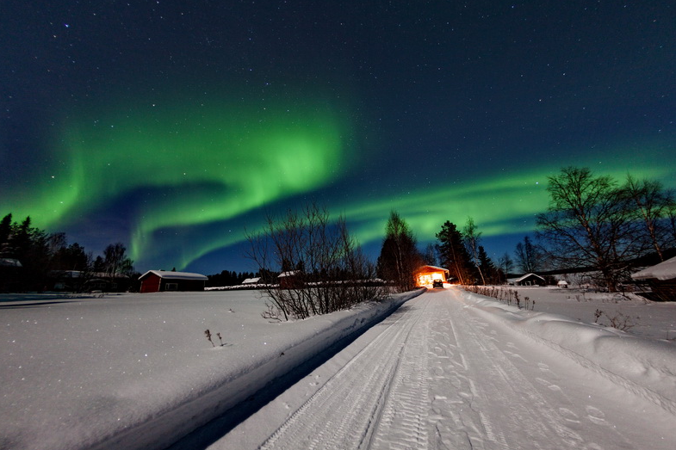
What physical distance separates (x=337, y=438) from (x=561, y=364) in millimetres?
3135

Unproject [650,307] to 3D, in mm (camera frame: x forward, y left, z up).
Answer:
(8381, -11136, -2991)

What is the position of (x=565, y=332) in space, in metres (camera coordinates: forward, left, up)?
(3.67, -3.54, -1.69)

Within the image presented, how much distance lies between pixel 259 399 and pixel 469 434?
198 centimetres

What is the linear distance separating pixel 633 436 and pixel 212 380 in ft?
11.5

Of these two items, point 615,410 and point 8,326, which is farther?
point 8,326

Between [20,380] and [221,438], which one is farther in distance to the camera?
[20,380]

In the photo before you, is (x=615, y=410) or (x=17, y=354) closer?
(x=615, y=410)

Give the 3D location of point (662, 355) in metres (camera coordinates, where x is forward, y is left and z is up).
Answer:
(2.35, -3.25, -1.32)

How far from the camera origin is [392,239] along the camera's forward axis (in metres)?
29.5

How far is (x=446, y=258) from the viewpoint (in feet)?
150

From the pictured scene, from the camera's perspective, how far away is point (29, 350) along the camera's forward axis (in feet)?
12.8

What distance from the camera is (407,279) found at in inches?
1061

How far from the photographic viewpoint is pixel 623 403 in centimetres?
207

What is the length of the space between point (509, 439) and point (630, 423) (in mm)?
1035

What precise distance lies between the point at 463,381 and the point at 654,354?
1870mm

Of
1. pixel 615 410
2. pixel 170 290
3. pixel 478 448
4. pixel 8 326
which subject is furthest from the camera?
pixel 170 290

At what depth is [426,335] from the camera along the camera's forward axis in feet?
16.8

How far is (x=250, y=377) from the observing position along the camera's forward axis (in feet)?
9.28

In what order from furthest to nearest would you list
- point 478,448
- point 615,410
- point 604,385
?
point 604,385, point 615,410, point 478,448

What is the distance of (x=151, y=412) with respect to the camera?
1.91 meters

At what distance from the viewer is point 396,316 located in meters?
8.55

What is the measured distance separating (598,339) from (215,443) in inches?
176
